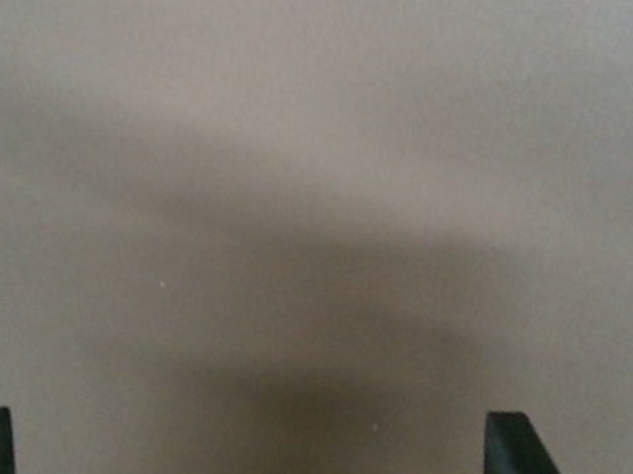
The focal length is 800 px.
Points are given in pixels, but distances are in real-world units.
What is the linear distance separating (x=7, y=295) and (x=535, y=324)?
190 millimetres

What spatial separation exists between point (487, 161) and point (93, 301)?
14.7 centimetres

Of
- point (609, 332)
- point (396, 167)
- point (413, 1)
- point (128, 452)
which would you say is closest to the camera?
point (413, 1)

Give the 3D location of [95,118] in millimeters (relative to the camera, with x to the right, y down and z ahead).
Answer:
(-73, -39, 261)

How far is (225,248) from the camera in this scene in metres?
0.281

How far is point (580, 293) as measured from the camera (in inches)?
11.35

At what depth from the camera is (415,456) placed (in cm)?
31.7

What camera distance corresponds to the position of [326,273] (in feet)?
0.934

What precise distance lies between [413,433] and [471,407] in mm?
24

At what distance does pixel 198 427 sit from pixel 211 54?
0.144 m

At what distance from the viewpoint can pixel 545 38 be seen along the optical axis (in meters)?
0.251

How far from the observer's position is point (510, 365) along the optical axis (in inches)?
11.84

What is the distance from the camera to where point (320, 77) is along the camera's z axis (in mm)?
255

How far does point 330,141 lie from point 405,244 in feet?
0.150

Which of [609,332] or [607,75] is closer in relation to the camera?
[607,75]

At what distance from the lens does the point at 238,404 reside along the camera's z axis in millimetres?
307

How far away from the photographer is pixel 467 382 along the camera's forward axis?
0.304 meters

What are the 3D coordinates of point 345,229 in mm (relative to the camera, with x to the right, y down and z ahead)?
(10, -3, 278)

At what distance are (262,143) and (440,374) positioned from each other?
11.0 cm

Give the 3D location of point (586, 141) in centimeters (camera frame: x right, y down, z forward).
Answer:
(8.9, -3.2, 26.5)

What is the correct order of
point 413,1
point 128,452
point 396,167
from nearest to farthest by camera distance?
point 413,1 < point 396,167 < point 128,452

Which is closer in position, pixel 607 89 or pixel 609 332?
pixel 607 89
